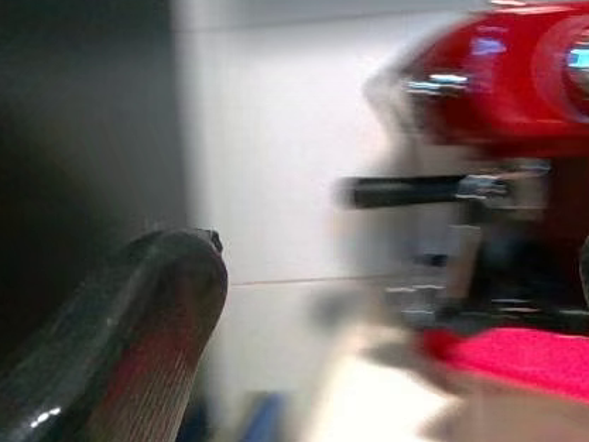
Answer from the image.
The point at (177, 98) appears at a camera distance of 656 millimetres.
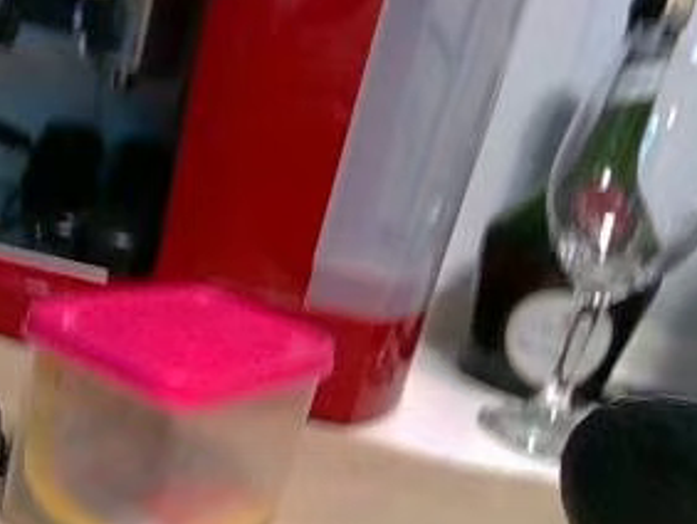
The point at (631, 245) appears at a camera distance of 517 millimetres.
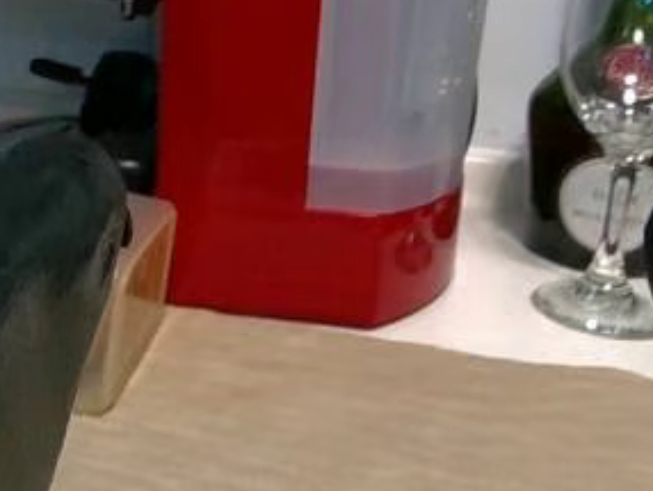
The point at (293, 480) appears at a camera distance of 294 millimetres.
